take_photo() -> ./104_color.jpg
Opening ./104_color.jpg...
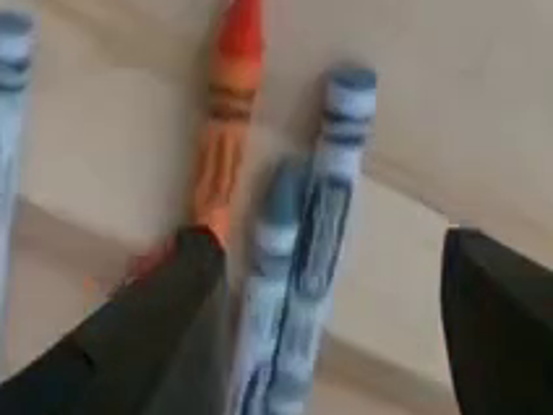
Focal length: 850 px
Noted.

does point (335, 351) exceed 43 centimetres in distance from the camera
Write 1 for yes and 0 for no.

0

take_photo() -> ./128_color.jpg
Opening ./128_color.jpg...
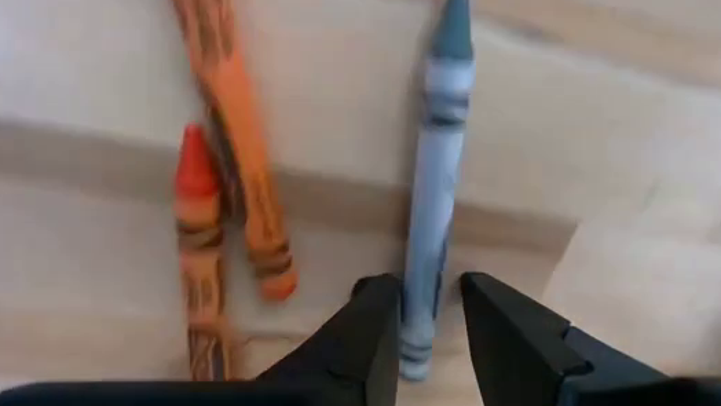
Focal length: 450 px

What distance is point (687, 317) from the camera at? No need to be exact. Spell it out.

twelve centimetres

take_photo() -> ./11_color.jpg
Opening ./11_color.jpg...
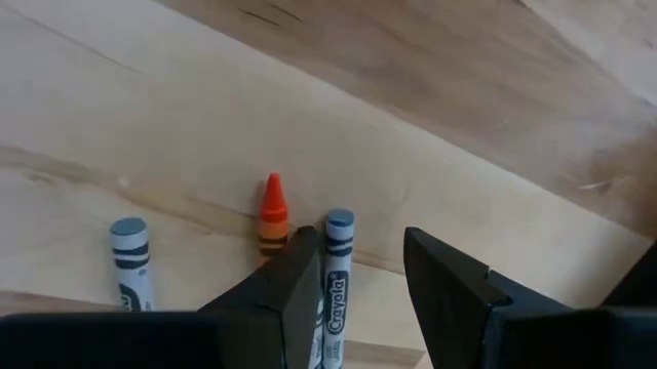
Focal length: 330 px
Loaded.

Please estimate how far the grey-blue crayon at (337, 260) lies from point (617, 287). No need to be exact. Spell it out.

sixteen centimetres

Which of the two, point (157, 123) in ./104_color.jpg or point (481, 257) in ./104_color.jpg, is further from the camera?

point (157, 123) in ./104_color.jpg

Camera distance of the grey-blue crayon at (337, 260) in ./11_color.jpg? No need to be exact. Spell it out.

eleven centimetres

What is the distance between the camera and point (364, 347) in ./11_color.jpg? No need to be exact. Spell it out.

fourteen centimetres

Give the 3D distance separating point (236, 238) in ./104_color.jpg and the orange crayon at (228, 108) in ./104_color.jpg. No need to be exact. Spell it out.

three centimetres

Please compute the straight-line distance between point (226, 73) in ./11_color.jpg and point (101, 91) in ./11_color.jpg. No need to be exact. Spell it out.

three centimetres

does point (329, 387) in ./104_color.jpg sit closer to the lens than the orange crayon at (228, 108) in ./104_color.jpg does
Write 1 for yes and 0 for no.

0

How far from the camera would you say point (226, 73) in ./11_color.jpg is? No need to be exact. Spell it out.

eight centimetres

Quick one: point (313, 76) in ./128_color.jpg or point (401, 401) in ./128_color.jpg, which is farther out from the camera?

point (401, 401) in ./128_color.jpg

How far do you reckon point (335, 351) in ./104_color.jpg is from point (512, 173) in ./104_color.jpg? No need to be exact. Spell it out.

five centimetres

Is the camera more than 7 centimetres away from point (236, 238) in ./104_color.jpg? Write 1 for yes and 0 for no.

1

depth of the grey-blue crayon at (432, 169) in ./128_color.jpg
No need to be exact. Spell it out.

eight centimetres

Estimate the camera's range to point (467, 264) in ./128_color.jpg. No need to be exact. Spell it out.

ten centimetres

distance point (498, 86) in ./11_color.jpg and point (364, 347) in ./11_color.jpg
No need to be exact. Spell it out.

eleven centimetres

